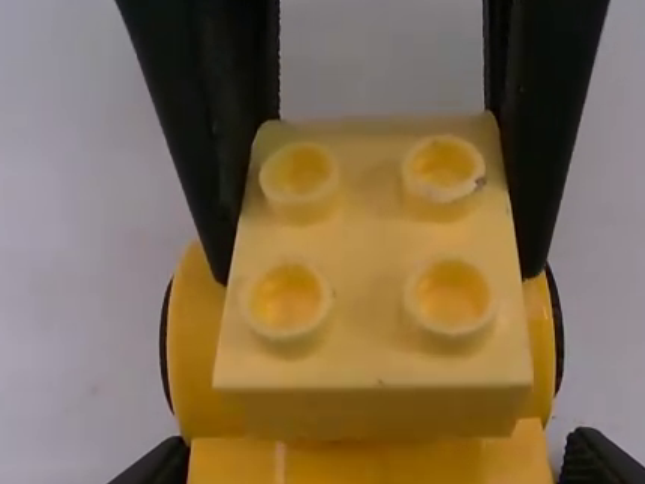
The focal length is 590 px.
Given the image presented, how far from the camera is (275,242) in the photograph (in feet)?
0.23

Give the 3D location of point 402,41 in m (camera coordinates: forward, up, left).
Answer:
(0.162, 0.055, -0.022)

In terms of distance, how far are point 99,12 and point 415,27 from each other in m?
0.09

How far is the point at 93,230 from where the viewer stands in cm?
13.4

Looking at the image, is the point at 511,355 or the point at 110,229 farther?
the point at 110,229

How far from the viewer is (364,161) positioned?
0.07 meters

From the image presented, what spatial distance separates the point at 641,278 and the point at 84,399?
11.2 cm

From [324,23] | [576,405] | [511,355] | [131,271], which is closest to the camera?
[511,355]

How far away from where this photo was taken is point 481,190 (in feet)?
0.23

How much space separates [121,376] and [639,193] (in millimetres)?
116

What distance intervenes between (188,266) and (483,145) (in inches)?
1.80

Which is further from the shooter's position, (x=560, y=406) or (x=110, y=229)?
(x=110, y=229)

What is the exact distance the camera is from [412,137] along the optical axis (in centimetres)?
7.6

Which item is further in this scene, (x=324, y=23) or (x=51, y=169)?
(x=324, y=23)

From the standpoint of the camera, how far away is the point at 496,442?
7.9 centimetres

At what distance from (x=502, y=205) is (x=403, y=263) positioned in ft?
0.05

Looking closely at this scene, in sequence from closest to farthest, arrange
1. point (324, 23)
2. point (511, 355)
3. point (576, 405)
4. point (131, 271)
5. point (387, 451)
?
point (511, 355) < point (387, 451) < point (576, 405) < point (131, 271) < point (324, 23)

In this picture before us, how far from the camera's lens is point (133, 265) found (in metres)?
0.13

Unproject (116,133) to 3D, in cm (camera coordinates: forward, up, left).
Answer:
(15.1, 2.7, 5.1)

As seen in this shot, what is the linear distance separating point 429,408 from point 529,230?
2.7 centimetres

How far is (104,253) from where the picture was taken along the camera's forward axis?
0.429ft

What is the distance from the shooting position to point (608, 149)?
0.441 feet

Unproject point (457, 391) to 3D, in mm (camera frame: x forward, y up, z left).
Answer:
(59, -15, -14)
